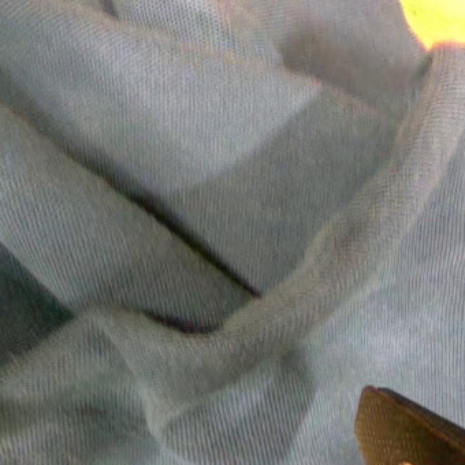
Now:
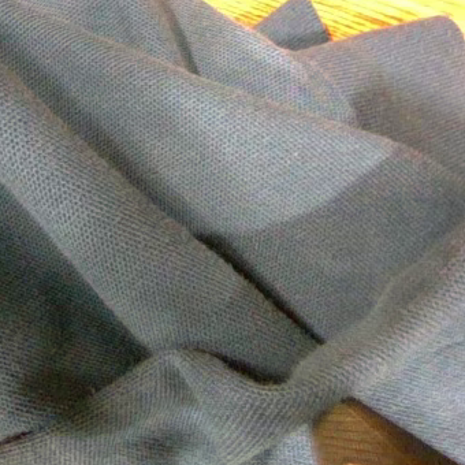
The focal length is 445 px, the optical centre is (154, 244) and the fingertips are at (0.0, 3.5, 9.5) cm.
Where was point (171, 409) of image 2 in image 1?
[96, 369]
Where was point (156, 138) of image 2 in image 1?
[71, 86]
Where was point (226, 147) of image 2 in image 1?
[145, 94]
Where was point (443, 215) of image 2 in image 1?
[370, 156]
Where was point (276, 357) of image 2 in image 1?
[206, 310]
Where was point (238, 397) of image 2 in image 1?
[165, 351]
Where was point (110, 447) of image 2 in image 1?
[37, 416]
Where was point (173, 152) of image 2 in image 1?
[89, 100]
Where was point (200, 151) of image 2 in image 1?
[118, 99]
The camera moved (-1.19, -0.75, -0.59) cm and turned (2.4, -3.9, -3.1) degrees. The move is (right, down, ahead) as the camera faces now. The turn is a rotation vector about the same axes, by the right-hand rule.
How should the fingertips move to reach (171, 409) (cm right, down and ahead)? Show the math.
Match in image 1: (96, 369)
Lens distortion: small
With the camera's turn undone = (96, 369) rotated by (-2.4, 3.9, 3.1) degrees = (119, 386)
Shift in x = 119 - 171 = -52 px
Pixels from centre = 119 - 154 = -35 px
Depth = (focal length × move right - pixels from centre × move ahead) / shift = (445 × (-1.19) - (-35) × (-0.59)) / (-52) = (-529.55 - 20.65) / (-52) = -550.2 / (-52) = 10.6 cm
Right of the camera = (x - centre x) × depth / focal length = (171 - 154) × 10.6 / 445 = 0.4 cm
Down from the camera = (y - centre y) × depth / focal length = (409 - 244) × 10.6 / 445 = 3.9 cm
Offset = (right, down, depth) - fingertips = (0.4, 3.9, 10.6) - (0.0, 3.5, 9.5) = (0.4, 0.4, 1.1) cm
Between the fingers? maybe
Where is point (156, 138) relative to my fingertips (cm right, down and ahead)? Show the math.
Match in image 1: (71, 86)
Lens distortion: small
With the camera's turn undone = (71, 86) rotated by (-2.4, 3.9, 3.1) degrees = (111, 105)
Shift in x = 111 - 156 = -45 px
Pixels from centre = 111 - 154 = -43 px
Depth = (focal length × move right - pixels from centre × move ahead) / shift = (445 × (-1.19) - (-43) × (-0.59)) / (-45) = (-529.55 - 25.37) / (-45) = -554.92 / (-45) = 12.3 cm
Right of the camera = (x - centre x) × depth / focal length = (156 - 154) × 12.3 / 445 = 0.1 cm
Down from the camera = (y - centre y) × depth / focal length = (138 - 244) × 12.3 / 445 = -2.9 cm
Offset = (right, down, depth) - fingertips = (0.1, -2.9, 12.3) - (0.0, 3.5, 9.5) = (0.1, -6.4, 2.8) cm
Between the fingers? no
